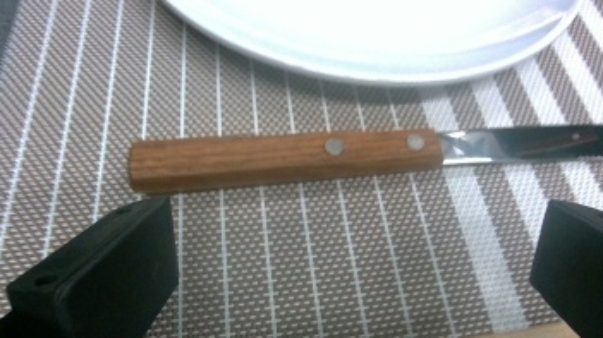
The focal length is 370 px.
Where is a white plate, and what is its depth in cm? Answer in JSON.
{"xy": [368, 31], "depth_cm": 15.4}
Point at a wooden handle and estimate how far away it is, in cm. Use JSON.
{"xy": [287, 160], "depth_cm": 11.5}
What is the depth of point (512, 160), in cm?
13.2
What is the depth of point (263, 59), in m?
0.123
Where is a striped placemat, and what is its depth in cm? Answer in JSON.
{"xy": [299, 270], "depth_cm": 11.2}
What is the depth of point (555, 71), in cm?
15.7
